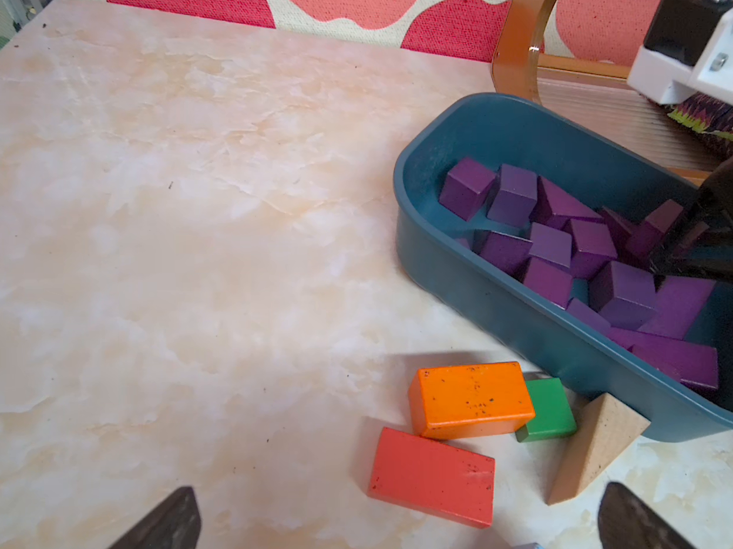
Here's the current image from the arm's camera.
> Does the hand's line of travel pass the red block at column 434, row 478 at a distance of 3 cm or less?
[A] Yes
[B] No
B
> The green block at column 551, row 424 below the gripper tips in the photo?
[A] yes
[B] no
B
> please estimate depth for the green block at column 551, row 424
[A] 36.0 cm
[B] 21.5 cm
B
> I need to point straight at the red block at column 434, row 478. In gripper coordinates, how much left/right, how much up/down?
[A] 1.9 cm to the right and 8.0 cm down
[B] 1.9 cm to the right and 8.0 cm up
A
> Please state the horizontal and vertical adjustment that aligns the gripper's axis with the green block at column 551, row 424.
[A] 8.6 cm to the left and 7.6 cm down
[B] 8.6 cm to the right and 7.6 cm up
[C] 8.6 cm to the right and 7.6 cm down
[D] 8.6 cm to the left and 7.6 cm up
C
